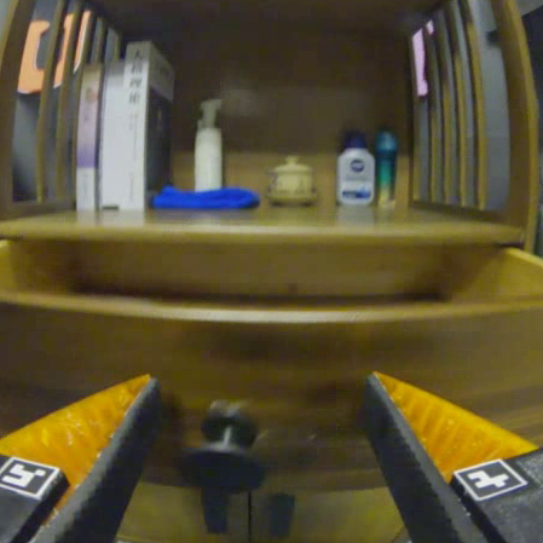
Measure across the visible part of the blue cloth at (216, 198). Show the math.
True size ≈ 15.0 cm
Endpoints: (151, 198), (259, 198)
Size in the image = 259 − 151 = 108 px
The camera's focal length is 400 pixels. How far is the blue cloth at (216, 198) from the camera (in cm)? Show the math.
Distance = focal length × true size / size in the image = 400 × 15.0 / 108 = 55.6 cm
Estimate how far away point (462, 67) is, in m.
0.438
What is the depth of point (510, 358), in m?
0.153
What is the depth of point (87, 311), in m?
0.149
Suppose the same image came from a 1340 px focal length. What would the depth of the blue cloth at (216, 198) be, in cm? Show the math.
Distance = focal length × true size / size in the image = 1340 × 15.0 / 108 = 186.1 cm
